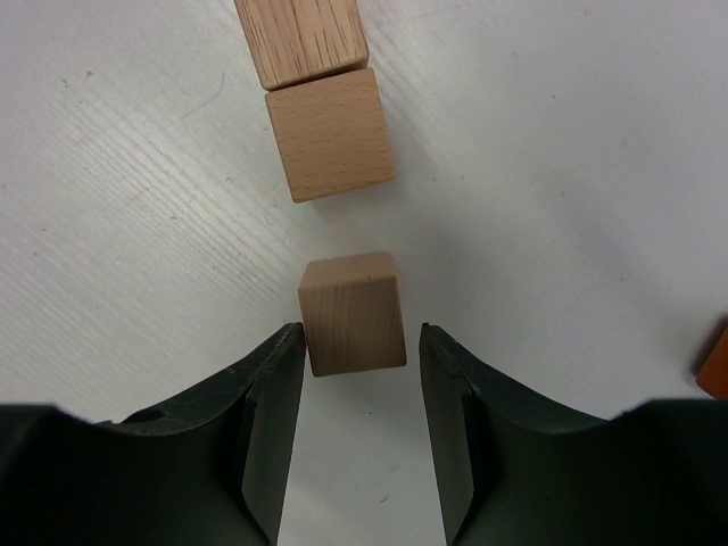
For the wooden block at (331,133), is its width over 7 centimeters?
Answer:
No
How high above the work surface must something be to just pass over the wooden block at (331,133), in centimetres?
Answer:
2.9
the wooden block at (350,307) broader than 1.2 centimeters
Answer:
Yes
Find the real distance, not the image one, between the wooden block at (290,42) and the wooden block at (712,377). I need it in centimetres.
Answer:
18.3
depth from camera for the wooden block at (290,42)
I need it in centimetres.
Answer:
11.3
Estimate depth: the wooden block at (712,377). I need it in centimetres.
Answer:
16.2
